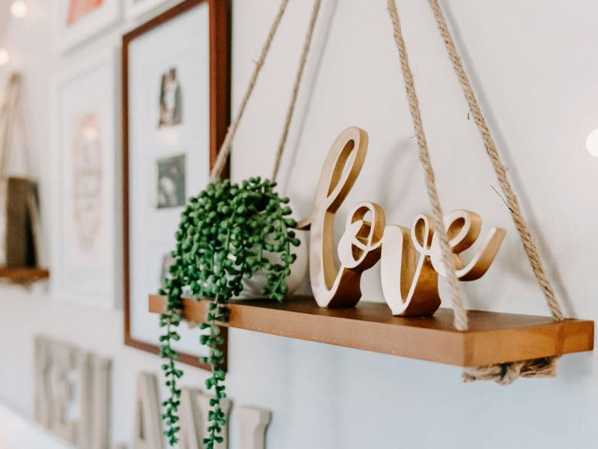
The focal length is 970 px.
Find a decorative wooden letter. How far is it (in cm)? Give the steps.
Location: (325, 221)
Opposite edges: (329, 307), (344, 130)
Size in the image = √((344 - 329)² + (307 - 130)²) = 178 px
Actual size ≈ 18.6 cm
Distance from the camera = focal length · actual size / size in the image = 970 · 18.6 / 178 = 101.4 cm
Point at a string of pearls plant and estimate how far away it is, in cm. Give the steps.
Location: (218, 277)
Opposite edges: (173, 444), (252, 179)
Size in the image = √((252 - 173)² + (444 - 179)²) = 277 px
Actual size ≈ 29.9 cm
Distance from the camera = focal length · actual size / size in the image = 970 · 29.9 / 277 = 104.7 cm
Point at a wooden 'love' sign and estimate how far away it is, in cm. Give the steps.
Location: (384, 241)
Opposite edges: (314, 207), (476, 278)
Size in the image = √((476 - 314)² + (278 - 207)²) = 177 px
Actual size ≈ 17.1 cm
Distance from the camera = focal length · actual size / size in the image = 970 · 17.1 / 177 = 93.7 cm
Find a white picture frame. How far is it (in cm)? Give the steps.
Location: (86, 183)
Opposite edges: (84, 303), (89, 57)
Size in the image = √((89 - 84)² + (303 - 57)²) = 246 px
Actual size ≈ 41.7 cm
Distance from the camera = focal length · actual size / size in the image = 970 · 41.7 / 246 = 164.4 cm
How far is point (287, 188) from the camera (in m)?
1.190
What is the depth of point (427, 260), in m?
0.894
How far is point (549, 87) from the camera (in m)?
0.906
